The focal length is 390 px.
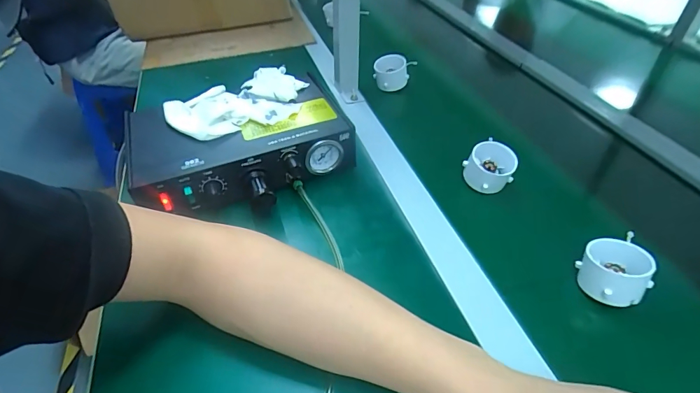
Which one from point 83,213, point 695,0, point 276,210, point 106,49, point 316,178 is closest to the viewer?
point 83,213

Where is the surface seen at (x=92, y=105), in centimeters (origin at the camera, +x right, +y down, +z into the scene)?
(-97.9, -34.7, 148.4)

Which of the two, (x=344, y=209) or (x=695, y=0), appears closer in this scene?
(x=344, y=209)

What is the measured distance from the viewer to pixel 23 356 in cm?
25.9

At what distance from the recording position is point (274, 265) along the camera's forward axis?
29.4 centimetres

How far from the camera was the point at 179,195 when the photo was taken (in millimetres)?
399

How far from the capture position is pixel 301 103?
1.586 feet

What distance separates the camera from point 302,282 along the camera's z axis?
0.288 metres

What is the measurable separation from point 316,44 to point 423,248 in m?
0.532

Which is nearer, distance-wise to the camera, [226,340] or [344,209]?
[226,340]

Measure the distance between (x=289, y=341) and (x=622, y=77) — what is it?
2.244m

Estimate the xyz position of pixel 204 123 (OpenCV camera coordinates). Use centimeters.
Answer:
(-16.6, -8.3, 44.3)

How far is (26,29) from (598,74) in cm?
241.3

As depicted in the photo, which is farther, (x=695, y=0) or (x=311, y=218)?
(x=695, y=0)

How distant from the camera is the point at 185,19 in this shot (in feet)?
2.590

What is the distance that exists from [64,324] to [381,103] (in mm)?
538

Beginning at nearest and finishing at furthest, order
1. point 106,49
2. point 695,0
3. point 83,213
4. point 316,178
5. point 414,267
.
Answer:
point 83,213, point 414,267, point 316,178, point 695,0, point 106,49

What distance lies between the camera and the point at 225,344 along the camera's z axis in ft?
1.019

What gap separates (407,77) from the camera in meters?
0.630

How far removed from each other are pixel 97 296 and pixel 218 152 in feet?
0.636

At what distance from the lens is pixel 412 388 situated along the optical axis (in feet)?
0.858

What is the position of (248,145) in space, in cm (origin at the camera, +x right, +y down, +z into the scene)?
(-11.0, -5.5, 42.2)

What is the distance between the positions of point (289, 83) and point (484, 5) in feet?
3.378
